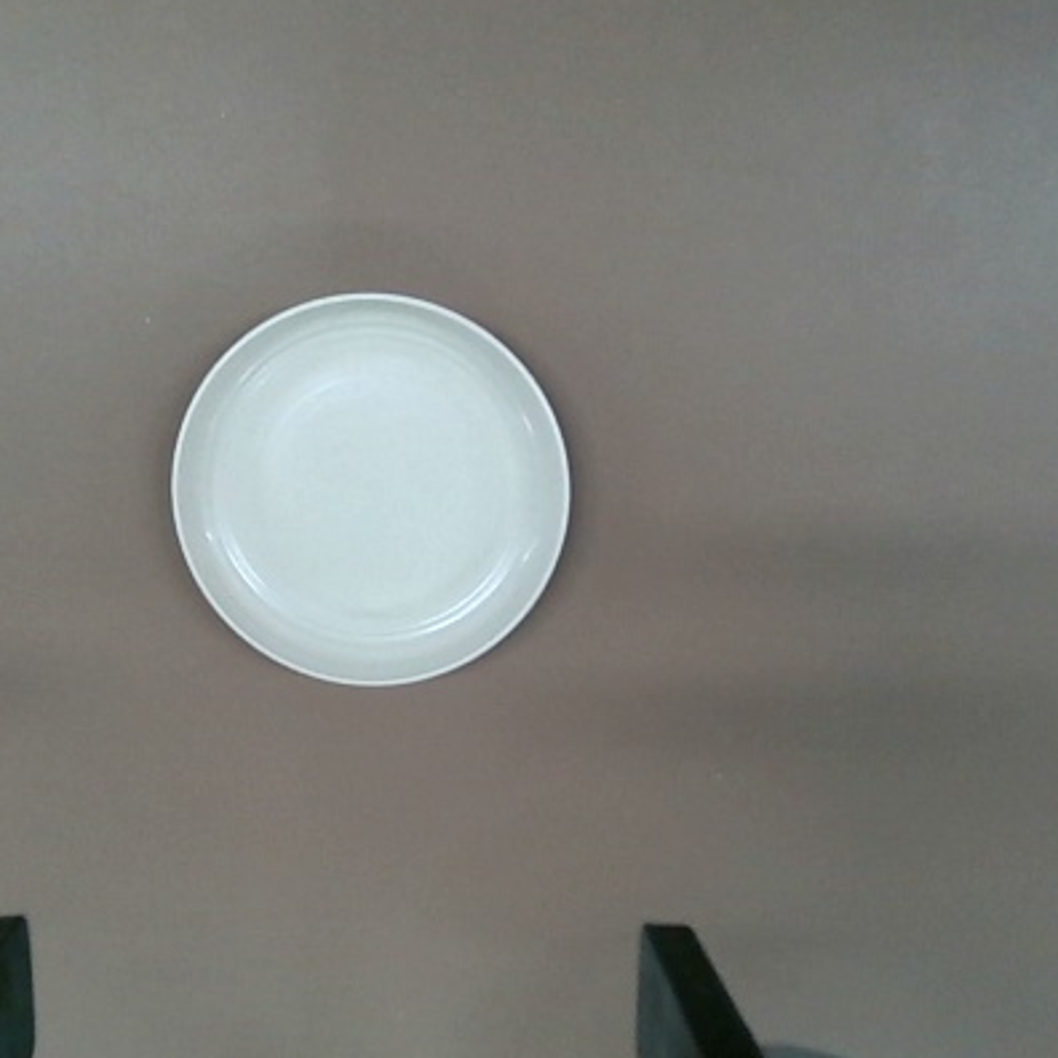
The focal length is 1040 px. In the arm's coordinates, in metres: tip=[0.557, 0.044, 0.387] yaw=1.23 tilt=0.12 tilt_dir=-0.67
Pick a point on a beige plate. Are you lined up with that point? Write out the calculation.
Beige plate: pixel (372, 490)
Where the gripper would land: (412, 518)
Offset right in the picture ~ -0.021 m
Offset up in the picture ~ 0.015 m
Picture right, in the arm's axes = (cos(yaw), sin(yaw)) = (cos(1.23), sin(1.23)) = (0.334, 0.942)
Picture up, in the arm's axes = (-sin(yaw), cos(yaw)) = (-0.942, 0.334)
Move = offset right * picture right + offset up * picture up = -0.021 * (0.334, 0.942) + 0.015 * (-0.942, 0.334) = (-0.021, -0.015) m
Goal = tip + move = (0.557, 0.044) + (-0.021, -0.015) = (0.536, 0.029) m
Distance to move = sqrt((-0.021)**2 + (-0.015)**2) = 0.026 m
Lined up (within 0.02 m)? 0.026 >= 0.02, so no
